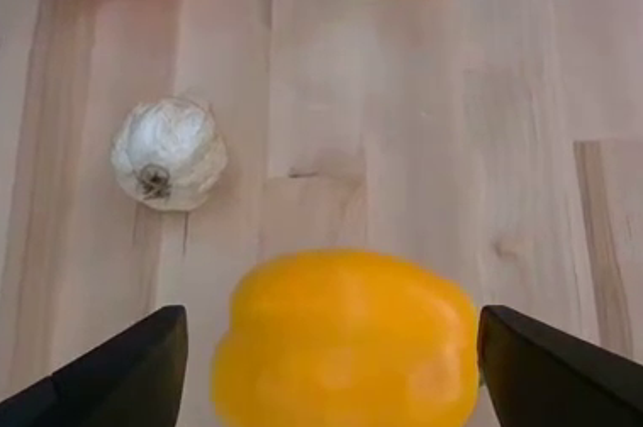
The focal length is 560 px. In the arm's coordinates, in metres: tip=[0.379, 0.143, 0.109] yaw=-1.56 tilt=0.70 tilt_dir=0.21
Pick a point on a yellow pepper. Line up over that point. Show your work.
Yellow pepper: at (345, 363)
Spot straight below the gripper: (361, 362)
Gap right in the picture ≈ -0.005 m
Gap up in the picture ≈ 0.000 m
Picture right, in the arm's axes = (cos(yaw), sin(yaw)) = (cos(-1.56), sin(-1.56)) = (0.011, -1.000)
Picture up, in the arm's axes = (-sin(yaw), cos(yaw)) = (1.000, 0.011)
Move = gap right * picture right + gap up * picture up = -0.005 * (0.011, -1.000) + 0.000 * (1.000, 0.011) = (0.000, 0.005) m
Target = tip + move = (0.379, 0.143) + (0.000, 0.005) = (0.379, 0.148) m
Length of the move = sqrt(0.000^2 + 0.005^2) = 0.005 m
Lined up to begin with (within 0.02 m)? 0.005 < 0.02, so yes
